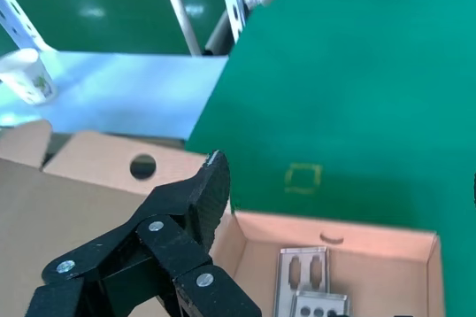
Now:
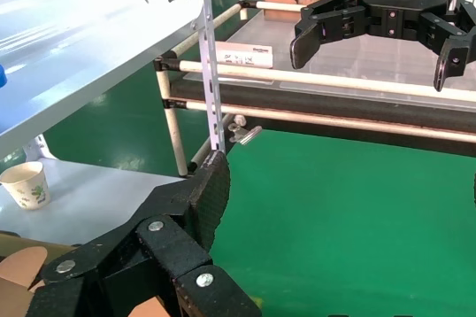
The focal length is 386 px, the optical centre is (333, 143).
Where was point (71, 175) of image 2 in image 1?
[75, 66]
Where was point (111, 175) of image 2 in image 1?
[119, 62]
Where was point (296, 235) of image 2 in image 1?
[349, 94]
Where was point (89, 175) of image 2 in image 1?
[95, 64]
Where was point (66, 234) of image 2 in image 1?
[82, 125]
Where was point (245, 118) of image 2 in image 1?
out of view
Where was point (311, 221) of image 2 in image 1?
[364, 79]
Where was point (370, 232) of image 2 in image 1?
[437, 84]
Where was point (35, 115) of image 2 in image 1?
out of view
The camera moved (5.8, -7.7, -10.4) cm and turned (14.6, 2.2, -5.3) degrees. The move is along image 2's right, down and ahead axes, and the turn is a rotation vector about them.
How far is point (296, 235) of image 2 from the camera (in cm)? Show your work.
In image 1: (349, 94)
Lens distortion: small
Corrected for the turn = (349, 94) rotated by (-14.6, -2.2, 5.3) degrees = (334, 194)
Parallax in y = 194 − 235 = -41 px
Pixels from centre = 194 − 143 = 51 px
Depth = (focal length × move down − pixels from centre × move ahead) ÷ parallax = (386 × (-7.7) − 51 × (-10.4)) ÷ (-41) = (-2972.2 − (-530.4)) ÷ (-41) = -2441.8 ÷ (-41) = 59.6 cm
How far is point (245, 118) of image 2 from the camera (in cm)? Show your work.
In image 1: out of view, so can't triangulate
Depth by eye ≈ 102.8 cm
